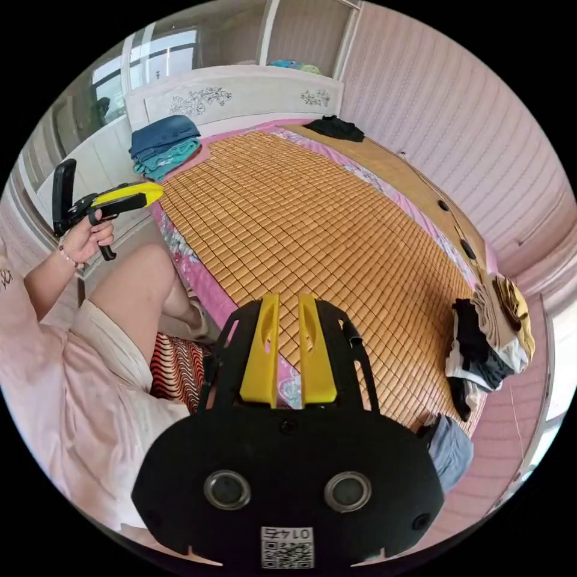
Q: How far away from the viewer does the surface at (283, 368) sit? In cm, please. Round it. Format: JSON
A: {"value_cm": 28}
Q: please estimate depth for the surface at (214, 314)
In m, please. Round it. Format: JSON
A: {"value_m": 0.32}
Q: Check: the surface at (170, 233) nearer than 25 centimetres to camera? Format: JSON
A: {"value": false}
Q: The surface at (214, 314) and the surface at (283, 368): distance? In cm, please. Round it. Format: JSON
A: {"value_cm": 17}
